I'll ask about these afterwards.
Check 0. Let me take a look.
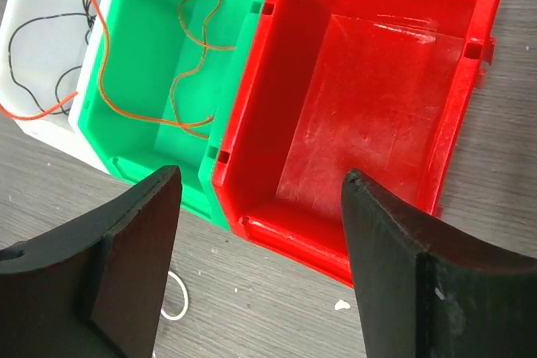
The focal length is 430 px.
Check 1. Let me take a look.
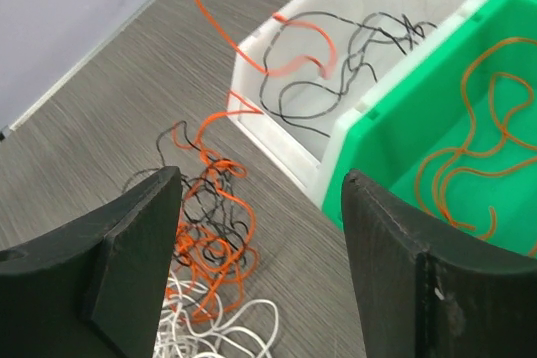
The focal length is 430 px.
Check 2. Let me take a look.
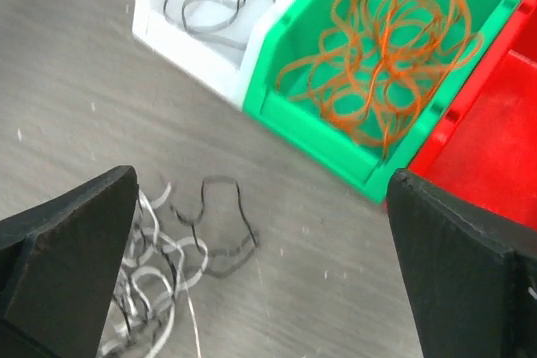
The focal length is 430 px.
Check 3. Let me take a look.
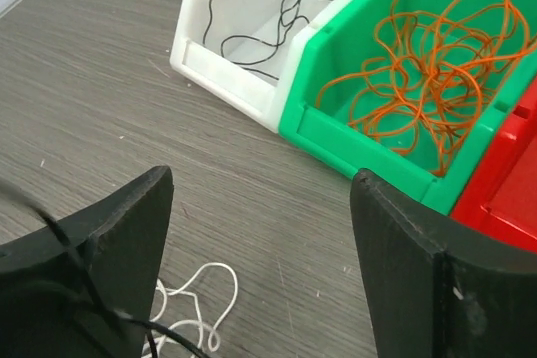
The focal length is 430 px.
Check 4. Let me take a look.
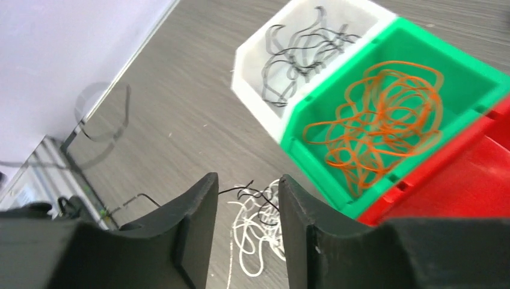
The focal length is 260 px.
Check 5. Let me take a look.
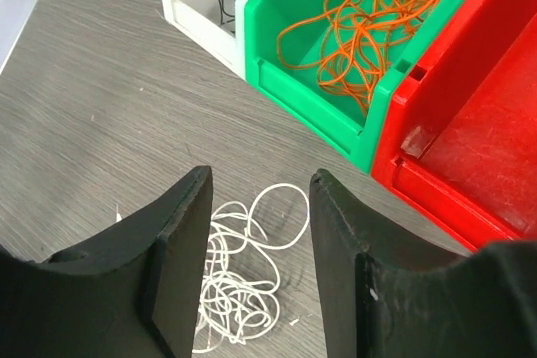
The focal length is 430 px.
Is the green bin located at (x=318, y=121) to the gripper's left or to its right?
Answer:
right
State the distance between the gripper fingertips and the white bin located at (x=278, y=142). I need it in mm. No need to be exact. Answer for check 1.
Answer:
162
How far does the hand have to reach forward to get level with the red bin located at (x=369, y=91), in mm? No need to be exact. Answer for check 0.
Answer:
125
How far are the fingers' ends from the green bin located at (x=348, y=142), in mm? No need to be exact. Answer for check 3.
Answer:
129
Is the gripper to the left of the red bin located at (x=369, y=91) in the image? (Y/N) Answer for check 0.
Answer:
Y
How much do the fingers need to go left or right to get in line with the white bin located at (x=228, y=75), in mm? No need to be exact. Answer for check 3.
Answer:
left by 25
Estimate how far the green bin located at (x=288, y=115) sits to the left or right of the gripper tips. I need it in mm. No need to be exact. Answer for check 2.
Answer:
right by 19
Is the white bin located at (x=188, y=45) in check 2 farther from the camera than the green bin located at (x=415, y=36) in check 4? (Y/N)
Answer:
Y
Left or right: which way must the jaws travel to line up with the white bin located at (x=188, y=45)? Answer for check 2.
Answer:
left
